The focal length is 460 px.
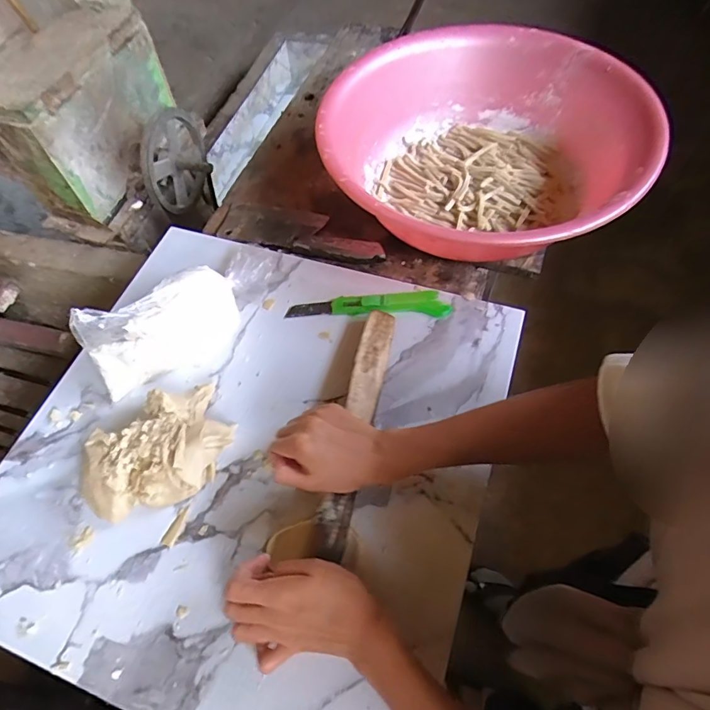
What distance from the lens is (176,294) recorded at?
1.613ft

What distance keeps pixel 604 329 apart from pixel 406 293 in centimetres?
140.6

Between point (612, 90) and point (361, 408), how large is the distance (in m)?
0.534

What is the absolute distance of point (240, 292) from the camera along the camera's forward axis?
0.571 m

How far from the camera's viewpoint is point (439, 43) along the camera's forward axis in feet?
2.147

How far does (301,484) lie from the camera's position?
40.2 centimetres

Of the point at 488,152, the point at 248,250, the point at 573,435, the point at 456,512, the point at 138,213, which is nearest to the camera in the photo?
the point at 573,435

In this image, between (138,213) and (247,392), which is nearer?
(247,392)

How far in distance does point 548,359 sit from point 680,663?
5.068 ft

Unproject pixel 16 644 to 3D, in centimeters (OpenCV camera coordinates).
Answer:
(-30.3, 25.9, 40.9)

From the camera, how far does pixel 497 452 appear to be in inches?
15.60

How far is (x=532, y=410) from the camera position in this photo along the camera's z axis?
1.295 feet

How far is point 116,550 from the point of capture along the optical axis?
448 millimetres

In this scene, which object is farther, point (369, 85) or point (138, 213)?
point (138, 213)

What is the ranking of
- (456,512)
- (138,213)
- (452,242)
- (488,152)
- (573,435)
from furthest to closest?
1. (138,213)
2. (488,152)
3. (452,242)
4. (456,512)
5. (573,435)

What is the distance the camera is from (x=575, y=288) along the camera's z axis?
5.030 ft

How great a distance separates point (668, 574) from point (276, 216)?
584 mm

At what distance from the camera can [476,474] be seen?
1.466 feet

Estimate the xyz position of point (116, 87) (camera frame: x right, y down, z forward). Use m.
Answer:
(-0.456, -0.510, 0.871)

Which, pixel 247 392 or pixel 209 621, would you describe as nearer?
pixel 209 621

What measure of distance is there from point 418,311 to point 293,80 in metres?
2.101

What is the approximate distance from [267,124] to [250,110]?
25.2 cm

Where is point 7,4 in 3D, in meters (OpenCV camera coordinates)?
(-1.054, -1.064, 1.384)
